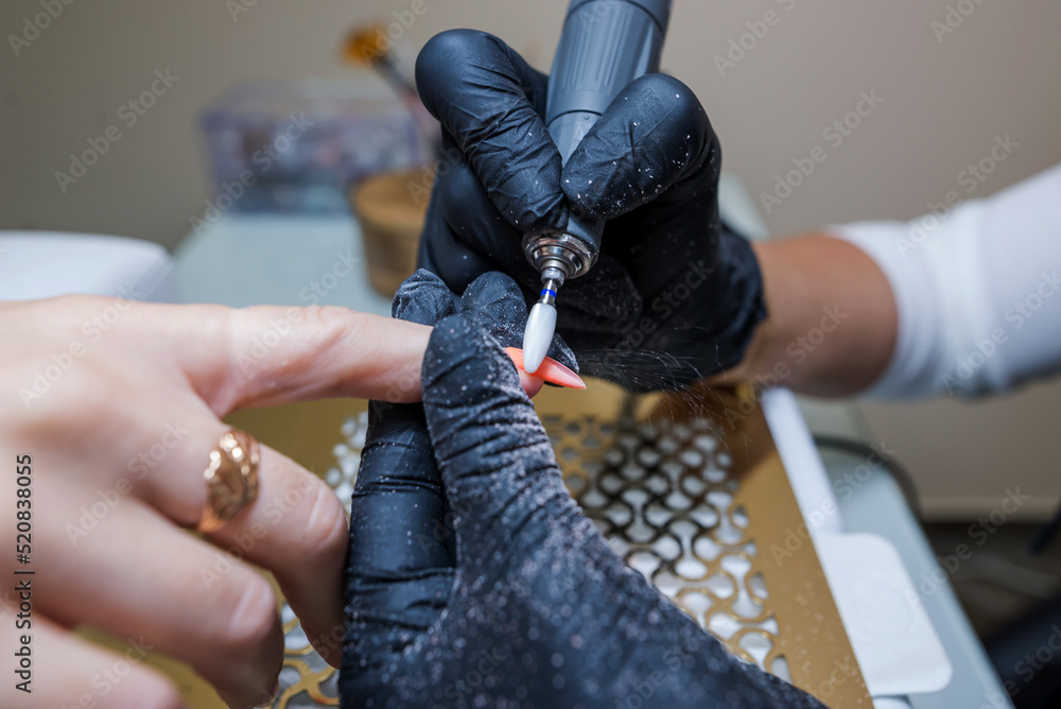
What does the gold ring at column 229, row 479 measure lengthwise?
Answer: Approximately 19 mm
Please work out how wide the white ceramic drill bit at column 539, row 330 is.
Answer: Approximately 6 mm
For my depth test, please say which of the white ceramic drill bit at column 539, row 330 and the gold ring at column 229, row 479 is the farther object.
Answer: The white ceramic drill bit
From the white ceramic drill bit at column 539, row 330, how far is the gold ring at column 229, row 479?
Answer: Approximately 66 mm
